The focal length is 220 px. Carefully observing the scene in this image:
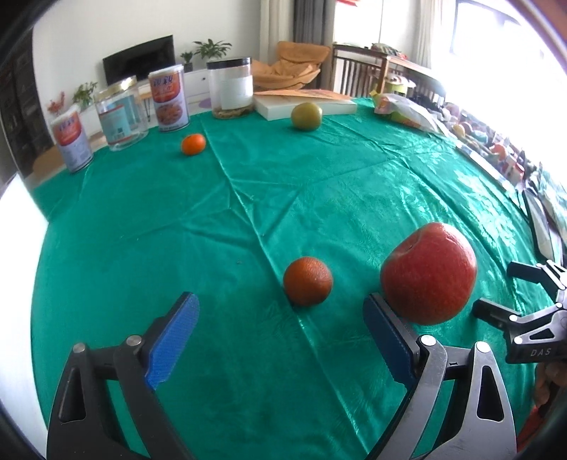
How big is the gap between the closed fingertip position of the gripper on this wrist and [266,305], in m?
0.017

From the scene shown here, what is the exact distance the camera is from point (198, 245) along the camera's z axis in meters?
0.170

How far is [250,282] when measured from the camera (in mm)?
150

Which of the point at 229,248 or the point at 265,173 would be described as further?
the point at 265,173

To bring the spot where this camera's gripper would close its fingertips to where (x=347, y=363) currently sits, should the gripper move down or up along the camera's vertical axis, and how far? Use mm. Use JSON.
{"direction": "down", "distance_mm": 44}

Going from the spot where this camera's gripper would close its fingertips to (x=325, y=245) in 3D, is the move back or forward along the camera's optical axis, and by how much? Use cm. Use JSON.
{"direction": "forward", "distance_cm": 4.3}

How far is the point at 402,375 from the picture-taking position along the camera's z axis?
2.42 inches

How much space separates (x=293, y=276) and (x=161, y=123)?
365 millimetres

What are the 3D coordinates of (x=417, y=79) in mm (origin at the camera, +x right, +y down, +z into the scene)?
(2155, -2435, 2260)

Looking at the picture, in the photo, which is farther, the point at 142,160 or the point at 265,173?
the point at 142,160

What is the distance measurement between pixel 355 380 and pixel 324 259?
92 mm

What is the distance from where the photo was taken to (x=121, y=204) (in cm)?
20.2

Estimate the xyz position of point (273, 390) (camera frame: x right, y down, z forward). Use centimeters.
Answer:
(-0.4, 9.0, 10.3)

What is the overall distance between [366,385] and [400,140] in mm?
385

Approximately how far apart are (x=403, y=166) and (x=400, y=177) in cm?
3.6

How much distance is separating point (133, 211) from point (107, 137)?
0.773 feet

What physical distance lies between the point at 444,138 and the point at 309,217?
1.562 ft

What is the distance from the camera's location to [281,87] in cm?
159.5

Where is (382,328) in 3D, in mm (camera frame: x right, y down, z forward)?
(48, 44, 87)

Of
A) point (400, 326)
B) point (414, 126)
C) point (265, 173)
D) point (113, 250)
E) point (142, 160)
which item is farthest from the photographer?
point (414, 126)

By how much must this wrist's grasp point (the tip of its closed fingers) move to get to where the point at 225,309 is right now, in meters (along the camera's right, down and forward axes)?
(-0.036, 0.015, 0.005)

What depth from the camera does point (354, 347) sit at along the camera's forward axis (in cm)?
12.0

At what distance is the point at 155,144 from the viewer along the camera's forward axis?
11.75 inches

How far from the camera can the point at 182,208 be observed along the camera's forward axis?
19.8 cm

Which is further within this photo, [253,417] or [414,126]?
[414,126]

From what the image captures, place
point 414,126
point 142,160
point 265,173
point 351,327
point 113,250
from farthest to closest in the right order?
point 414,126 > point 142,160 > point 265,173 > point 113,250 > point 351,327

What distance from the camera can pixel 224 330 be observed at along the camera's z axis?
0.127 m
